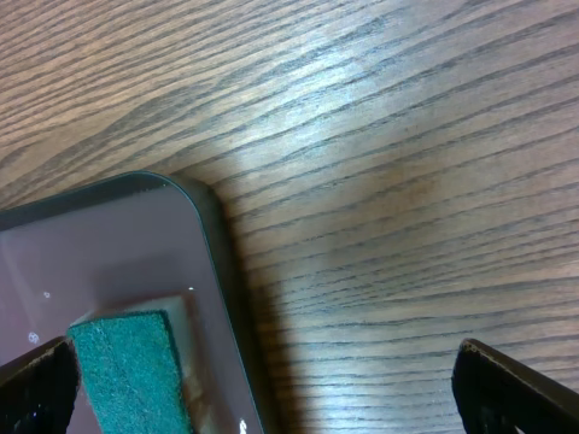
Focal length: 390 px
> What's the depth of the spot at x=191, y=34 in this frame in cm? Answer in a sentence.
The distance from the camera to the spot at x=191, y=34 comes out to 17.3cm.
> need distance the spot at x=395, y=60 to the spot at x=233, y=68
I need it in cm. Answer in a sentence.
Taking depth into account, the spot at x=395, y=60 and the spot at x=233, y=68 are 6.9cm apart.
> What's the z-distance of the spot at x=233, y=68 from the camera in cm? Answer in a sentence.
From the viewpoint of this photo, the spot at x=233, y=68 is 17.4cm away.
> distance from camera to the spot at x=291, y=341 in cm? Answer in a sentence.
In camera coordinates, the spot at x=291, y=341 has a depth of 19.6cm.
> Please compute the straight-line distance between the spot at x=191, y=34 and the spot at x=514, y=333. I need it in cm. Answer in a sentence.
The actual distance between the spot at x=191, y=34 and the spot at x=514, y=333 is close to 19.6cm.
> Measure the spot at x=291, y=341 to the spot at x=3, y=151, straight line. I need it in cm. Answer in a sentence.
The 3D distance between the spot at x=291, y=341 and the spot at x=3, y=151 comes to 18.4cm.
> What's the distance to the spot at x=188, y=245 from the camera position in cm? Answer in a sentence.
The spot at x=188, y=245 is at a depth of 19.1cm.
